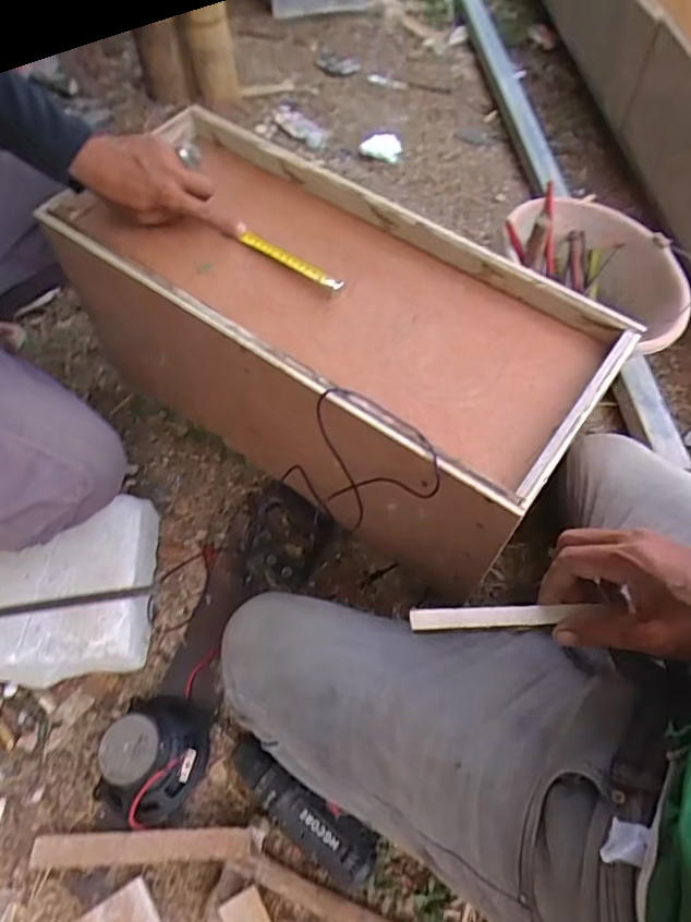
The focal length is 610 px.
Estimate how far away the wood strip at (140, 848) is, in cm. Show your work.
Edges: (31, 853), (251, 843)
Physical size ≈ 22.6 cm
Size in pixels = √((251 − 31)² + (853 − 843)²) = 220 px
Distance = focal length × physical size / size in pixels = 610 × 22.6 / 220 = 62.7 cm
